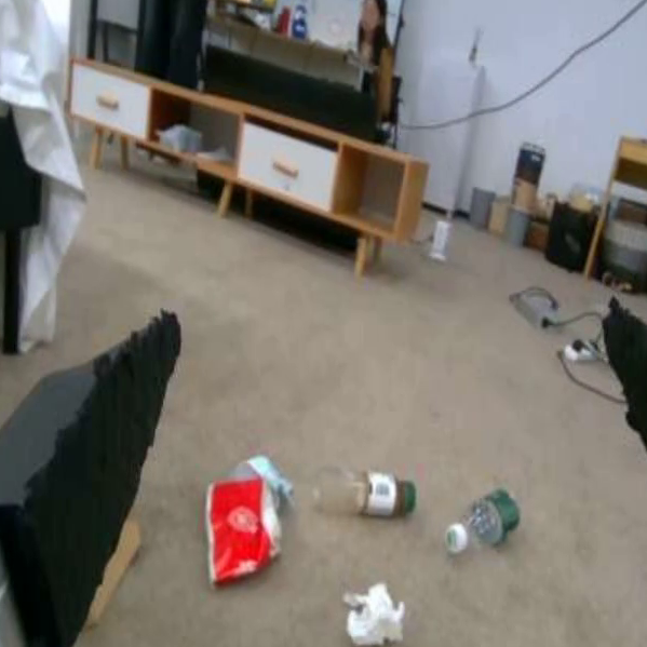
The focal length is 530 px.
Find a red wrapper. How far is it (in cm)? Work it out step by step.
Pixel: (244, 531)
Edges: (208, 533), (280, 529)
Size in pixels = √((280 − 208)² + (533 − 529)²) = 72 px
True size ≈ 9.9 cm
Depth = focal length × true size ÷ size in pixels = 530 × 9.9 ÷ 72 = 72.9 cm
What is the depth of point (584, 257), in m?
3.795
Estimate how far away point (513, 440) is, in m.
1.226
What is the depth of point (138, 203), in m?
2.157
